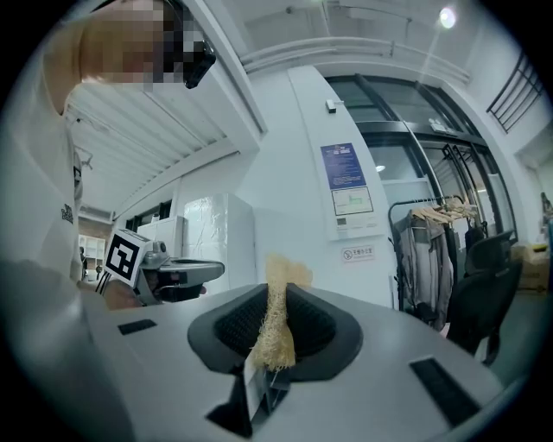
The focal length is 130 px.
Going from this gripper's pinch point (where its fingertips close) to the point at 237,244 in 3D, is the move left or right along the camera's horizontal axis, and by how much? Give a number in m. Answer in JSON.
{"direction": "left", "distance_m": 0.258}

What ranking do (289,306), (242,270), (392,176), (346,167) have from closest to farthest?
(289,306) < (242,270) < (346,167) < (392,176)

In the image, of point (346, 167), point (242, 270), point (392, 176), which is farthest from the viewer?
point (392, 176)

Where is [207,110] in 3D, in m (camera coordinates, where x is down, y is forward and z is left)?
(-0.869, 0.772, 0.554)

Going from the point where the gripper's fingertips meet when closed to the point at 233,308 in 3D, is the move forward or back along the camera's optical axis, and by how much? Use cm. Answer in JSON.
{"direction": "back", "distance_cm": 4.4}

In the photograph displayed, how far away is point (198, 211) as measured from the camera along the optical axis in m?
0.831

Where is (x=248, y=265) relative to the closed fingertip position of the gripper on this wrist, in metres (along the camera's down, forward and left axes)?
(0.274, 0.815, 0.212)

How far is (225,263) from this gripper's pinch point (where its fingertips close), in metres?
0.683

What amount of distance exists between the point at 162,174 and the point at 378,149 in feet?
10.396

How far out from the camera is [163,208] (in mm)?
1999

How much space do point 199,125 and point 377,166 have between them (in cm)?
203.8

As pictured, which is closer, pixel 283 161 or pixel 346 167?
pixel 346 167

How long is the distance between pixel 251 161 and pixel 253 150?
0.462 ft

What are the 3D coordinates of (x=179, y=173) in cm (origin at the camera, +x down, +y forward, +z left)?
(-66.6, 152.4, 139.2)

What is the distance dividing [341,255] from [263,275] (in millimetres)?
624

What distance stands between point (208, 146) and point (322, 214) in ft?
5.104

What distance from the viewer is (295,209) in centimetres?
104.6

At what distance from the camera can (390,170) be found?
1173mm

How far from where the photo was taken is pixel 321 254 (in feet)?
3.045

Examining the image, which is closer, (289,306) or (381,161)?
(289,306)

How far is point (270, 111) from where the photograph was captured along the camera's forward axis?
4.488 ft

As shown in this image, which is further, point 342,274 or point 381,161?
point 381,161

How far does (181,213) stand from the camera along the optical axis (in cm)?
140.2

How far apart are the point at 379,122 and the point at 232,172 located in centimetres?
192.1

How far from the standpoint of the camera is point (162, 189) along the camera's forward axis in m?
1.740

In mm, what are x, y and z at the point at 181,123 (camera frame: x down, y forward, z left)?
(-1054, 1008, 1041)

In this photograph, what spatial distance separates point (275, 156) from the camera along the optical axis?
3.934 ft
